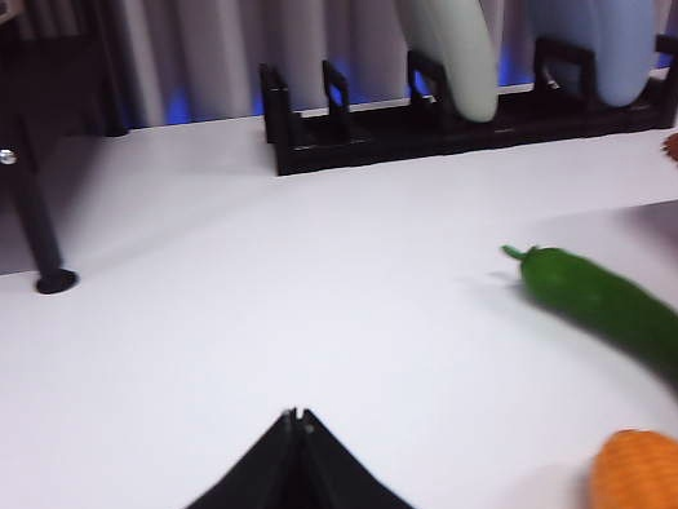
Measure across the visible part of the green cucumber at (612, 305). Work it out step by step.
Real span: about 3.4 cm
Edge pixels: (596, 333), (629, 279)
Apparent span = sqrt((629 - 596)^2 + (333 - 279)^2) = 63 px
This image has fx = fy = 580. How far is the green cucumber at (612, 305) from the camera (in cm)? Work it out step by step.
Depth = focal length * real span / apparent span = 580 * 3.4 / 63 = 31.3 cm
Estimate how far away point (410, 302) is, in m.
0.359
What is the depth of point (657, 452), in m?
0.195
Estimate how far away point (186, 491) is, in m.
0.249
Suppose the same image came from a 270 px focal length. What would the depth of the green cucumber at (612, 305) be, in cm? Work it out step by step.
Depth = focal length * real span / apparent span = 270 * 3.4 / 63 = 14.6 cm
